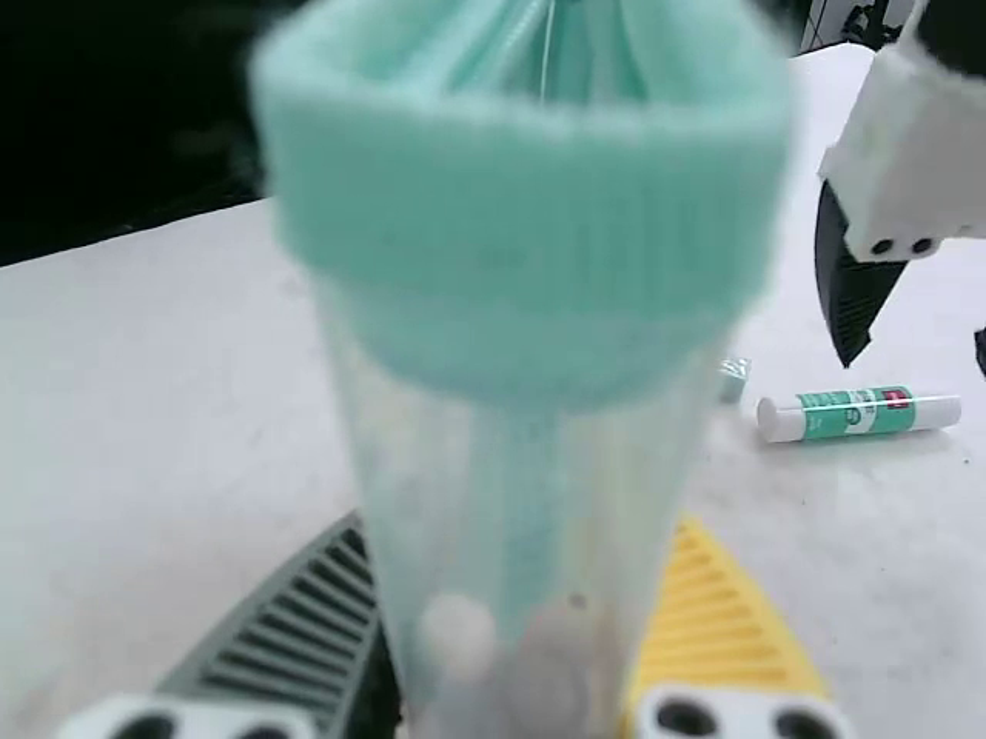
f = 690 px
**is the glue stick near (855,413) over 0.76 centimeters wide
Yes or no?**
yes

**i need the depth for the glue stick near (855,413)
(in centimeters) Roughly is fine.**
28 centimeters

